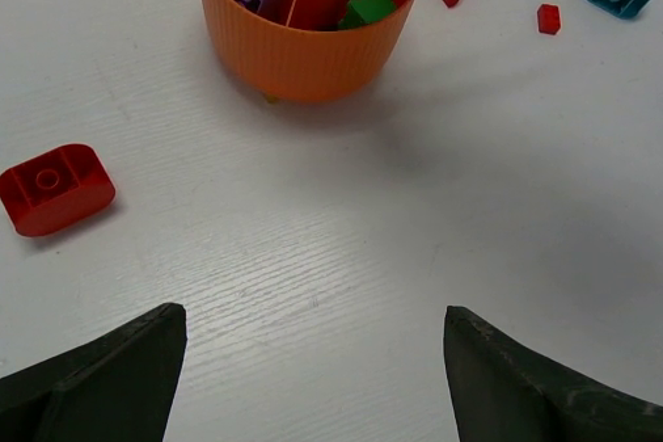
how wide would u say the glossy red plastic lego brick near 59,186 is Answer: 6.2 cm
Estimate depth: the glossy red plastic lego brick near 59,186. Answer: 31.2 cm
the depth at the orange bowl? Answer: 32.8 cm
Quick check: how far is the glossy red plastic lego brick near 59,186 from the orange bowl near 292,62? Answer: 16.4 cm
